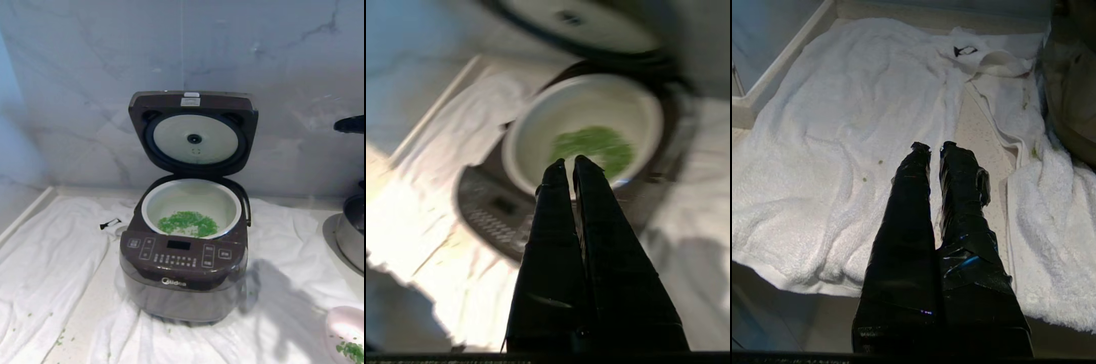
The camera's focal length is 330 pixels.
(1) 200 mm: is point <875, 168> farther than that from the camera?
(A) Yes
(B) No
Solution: A
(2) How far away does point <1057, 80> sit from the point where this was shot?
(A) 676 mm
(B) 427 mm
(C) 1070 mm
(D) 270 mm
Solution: B
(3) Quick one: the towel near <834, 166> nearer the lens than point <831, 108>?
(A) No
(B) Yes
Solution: B
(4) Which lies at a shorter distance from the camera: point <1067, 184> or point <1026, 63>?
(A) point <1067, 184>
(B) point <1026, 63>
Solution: A
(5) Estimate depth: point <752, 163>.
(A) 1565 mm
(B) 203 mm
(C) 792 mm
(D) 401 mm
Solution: D
